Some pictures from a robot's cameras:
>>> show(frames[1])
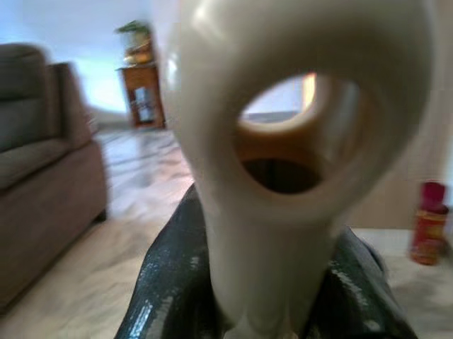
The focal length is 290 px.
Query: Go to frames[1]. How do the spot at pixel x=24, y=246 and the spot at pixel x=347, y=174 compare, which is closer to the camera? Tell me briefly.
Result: The spot at pixel x=347, y=174 is the nearer one.
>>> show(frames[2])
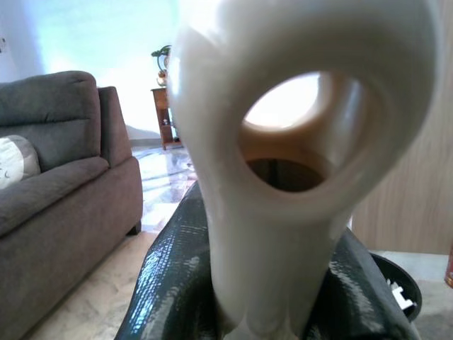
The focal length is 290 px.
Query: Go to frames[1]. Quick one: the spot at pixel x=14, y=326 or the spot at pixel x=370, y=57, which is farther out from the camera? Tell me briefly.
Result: The spot at pixel x=14, y=326 is the more distant one.
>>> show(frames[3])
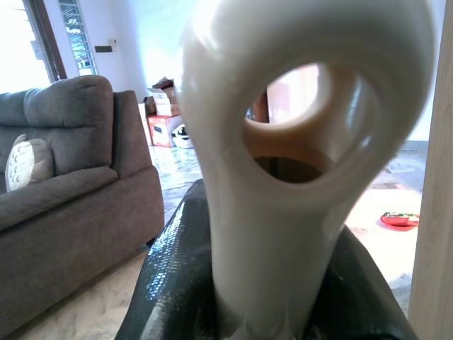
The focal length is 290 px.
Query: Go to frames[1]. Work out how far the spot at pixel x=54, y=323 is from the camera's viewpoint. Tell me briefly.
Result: Estimated at 87.7 cm.
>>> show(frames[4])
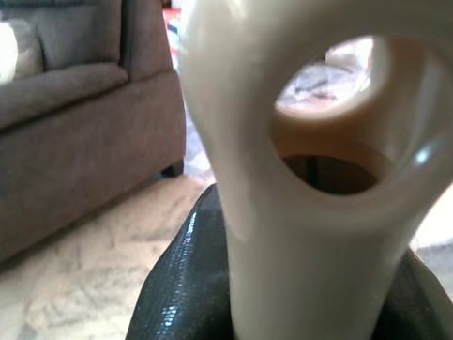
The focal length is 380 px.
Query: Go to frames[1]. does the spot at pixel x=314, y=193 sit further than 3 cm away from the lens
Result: Yes.
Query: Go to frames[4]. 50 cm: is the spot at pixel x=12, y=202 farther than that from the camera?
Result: Yes.
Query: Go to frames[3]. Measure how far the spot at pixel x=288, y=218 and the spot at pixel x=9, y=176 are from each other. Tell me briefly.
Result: approx 127.4 cm
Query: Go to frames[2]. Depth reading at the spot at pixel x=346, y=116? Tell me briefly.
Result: The spot at pixel x=346, y=116 sits about 6.2 cm away.
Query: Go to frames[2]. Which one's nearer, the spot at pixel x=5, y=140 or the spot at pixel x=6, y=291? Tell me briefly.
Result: Pretty sure it's the spot at pixel x=6, y=291.
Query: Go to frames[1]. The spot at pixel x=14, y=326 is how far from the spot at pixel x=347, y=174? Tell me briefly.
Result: The distance is about 117.1 cm.
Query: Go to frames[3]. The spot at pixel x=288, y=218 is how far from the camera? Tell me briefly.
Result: Roughly 6.7 cm from the viewpoint.
